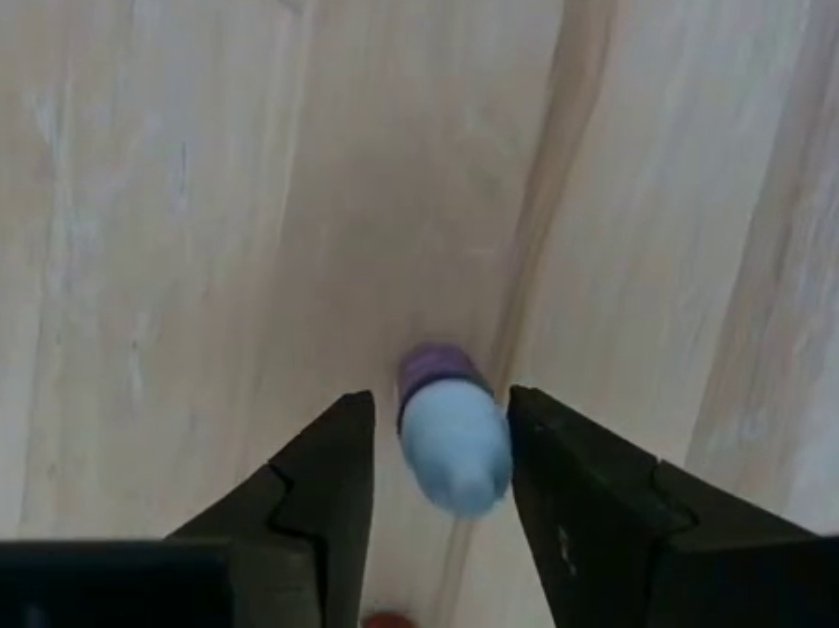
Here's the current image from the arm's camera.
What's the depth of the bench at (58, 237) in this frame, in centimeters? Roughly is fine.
12 centimeters
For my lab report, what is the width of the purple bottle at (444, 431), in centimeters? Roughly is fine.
2 centimeters
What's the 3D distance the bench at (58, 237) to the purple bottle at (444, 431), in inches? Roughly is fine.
3 inches
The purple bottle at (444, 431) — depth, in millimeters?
94 millimeters
